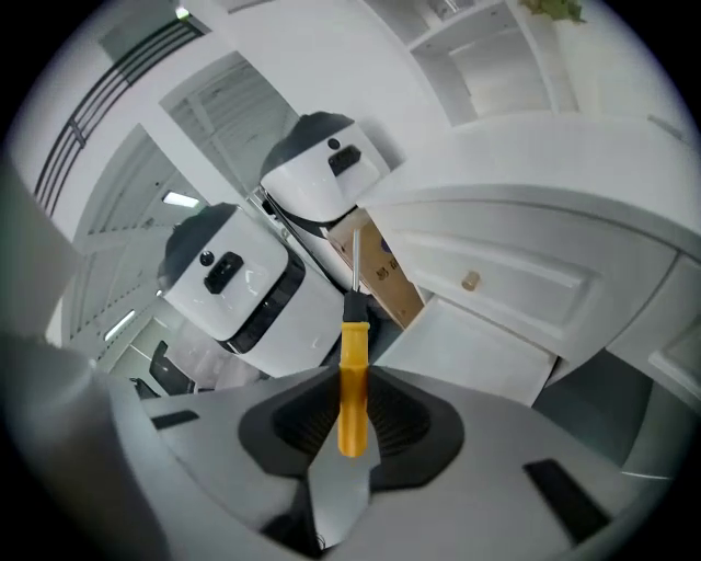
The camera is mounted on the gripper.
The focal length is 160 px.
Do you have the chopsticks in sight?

No

Is there a screwdriver in this image?

Yes

